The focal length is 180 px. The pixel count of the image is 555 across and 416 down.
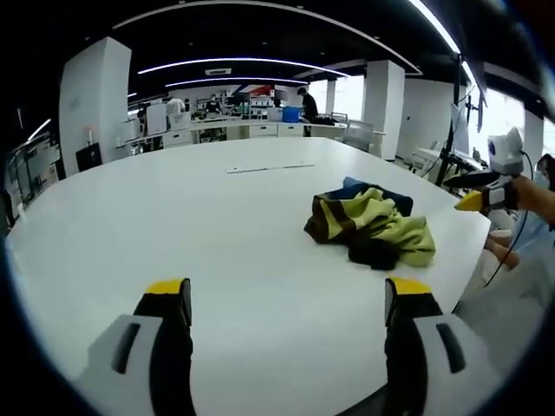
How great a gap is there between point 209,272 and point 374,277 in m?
0.223

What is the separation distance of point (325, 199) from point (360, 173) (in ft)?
1.197

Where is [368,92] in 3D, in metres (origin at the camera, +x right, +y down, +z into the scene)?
(2.051, -2.806, 3.592)

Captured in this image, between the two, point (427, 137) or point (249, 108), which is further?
point (249, 108)

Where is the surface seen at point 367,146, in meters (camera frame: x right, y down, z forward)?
(1.286, -0.931, 2.584)

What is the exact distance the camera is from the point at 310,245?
276 mm

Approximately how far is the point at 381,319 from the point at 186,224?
0.349m

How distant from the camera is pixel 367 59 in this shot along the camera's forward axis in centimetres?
312.7

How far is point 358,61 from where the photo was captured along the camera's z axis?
3434 mm

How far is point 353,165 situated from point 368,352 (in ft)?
2.071

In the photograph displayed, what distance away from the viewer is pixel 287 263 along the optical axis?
24.2 cm

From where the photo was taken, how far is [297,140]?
1062 millimetres

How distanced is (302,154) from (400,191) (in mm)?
429

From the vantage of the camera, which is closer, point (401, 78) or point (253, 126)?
point (253, 126)

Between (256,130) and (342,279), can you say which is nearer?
(342,279)

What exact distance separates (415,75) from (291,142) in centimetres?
488.8

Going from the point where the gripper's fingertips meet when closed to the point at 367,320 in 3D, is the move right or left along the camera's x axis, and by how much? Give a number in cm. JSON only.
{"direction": "right", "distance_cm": 9.4}

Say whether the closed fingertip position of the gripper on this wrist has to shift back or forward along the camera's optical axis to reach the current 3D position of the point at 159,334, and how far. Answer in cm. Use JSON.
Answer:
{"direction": "back", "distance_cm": 7.7}

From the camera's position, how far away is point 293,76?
5546 mm

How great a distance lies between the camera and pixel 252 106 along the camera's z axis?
15.935ft

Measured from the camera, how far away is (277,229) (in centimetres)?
31.1

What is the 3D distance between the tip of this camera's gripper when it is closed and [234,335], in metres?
0.097

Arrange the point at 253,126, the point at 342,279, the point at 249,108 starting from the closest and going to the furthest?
the point at 342,279 < the point at 253,126 < the point at 249,108

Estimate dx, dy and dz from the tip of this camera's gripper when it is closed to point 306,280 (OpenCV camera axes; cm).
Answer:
(2.9, 4.5, 9.4)

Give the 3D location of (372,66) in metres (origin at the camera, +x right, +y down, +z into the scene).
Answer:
(2.130, -3.406, 3.147)

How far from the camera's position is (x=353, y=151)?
2.936ft

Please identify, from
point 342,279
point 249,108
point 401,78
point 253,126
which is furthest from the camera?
point 249,108
